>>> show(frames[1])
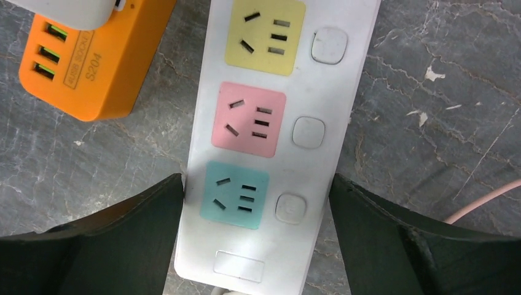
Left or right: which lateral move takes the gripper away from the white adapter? right
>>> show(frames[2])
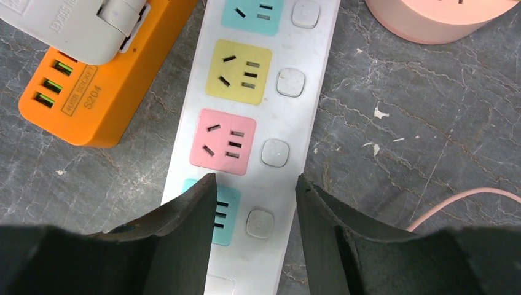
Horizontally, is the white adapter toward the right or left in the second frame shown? left
